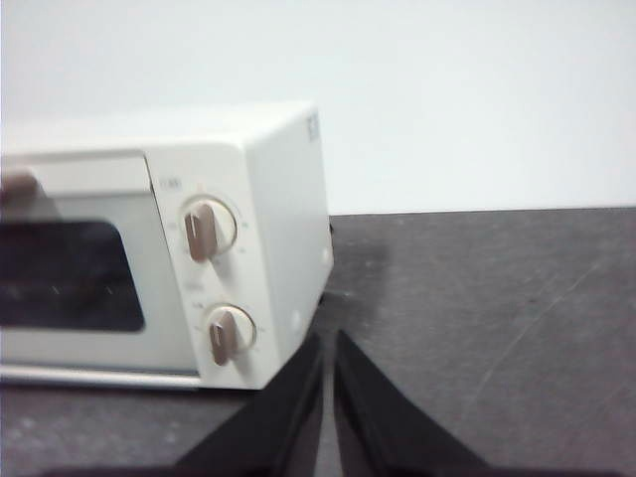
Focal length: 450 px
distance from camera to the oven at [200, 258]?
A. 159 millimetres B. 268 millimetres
B. 268 millimetres
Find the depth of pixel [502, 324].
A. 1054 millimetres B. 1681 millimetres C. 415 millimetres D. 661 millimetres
C. 415 millimetres
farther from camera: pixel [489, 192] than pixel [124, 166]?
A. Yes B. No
A. Yes
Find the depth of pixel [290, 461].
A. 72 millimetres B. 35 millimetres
A. 72 millimetres
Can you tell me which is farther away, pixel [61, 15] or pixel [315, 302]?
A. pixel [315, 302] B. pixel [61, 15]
B. pixel [61, 15]
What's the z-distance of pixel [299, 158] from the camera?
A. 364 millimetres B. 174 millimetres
A. 364 millimetres
